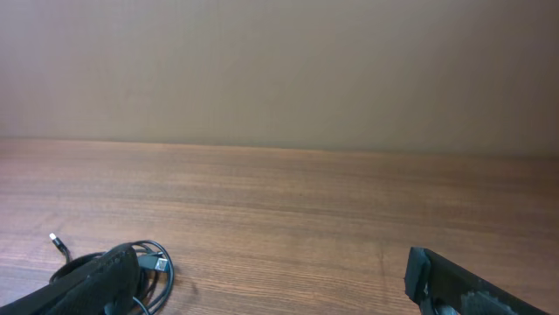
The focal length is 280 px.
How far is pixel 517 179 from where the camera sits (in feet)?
1.652

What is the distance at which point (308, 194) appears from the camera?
47.1 centimetres

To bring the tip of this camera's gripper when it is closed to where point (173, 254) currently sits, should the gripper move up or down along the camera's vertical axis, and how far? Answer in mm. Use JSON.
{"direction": "down", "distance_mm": 87}

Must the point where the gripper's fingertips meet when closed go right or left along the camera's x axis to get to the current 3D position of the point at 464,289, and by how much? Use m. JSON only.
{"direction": "right", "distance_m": 0.047}

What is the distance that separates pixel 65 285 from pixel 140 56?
64.8 centimetres

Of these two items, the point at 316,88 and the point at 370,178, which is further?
the point at 316,88

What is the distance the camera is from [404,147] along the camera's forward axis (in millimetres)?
621

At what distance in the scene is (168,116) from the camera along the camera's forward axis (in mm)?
665

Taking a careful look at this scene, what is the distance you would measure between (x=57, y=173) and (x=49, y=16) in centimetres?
33.9

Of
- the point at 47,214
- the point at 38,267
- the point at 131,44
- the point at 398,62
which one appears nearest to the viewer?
the point at 38,267

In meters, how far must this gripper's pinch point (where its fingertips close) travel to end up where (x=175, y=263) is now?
0.289

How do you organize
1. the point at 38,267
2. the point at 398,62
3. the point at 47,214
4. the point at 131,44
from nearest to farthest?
the point at 38,267
the point at 47,214
the point at 398,62
the point at 131,44

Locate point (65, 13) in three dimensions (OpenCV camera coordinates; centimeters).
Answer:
(-44.5, -30.2, 59.2)

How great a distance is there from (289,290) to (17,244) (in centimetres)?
36.6

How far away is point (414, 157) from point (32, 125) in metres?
0.934

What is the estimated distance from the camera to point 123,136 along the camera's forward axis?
70.4 centimetres

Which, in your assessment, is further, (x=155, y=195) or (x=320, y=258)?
(x=155, y=195)

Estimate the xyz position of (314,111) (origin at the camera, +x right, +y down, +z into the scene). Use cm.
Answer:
(8.0, -9.8, 61.4)

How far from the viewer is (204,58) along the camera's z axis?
59.4 centimetres

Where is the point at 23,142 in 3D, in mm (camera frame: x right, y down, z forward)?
(-645, -37, 713)

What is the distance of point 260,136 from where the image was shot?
2.150 feet

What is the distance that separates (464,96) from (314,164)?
0.326 m

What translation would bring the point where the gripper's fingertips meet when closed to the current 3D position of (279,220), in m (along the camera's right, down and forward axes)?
(0.005, 0.058, 0.315)

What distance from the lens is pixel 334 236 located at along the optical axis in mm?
378

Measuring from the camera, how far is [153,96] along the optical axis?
2.125 feet

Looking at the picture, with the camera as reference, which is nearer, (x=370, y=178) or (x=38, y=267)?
(x=38, y=267)

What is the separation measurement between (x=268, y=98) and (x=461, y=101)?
0.391 meters
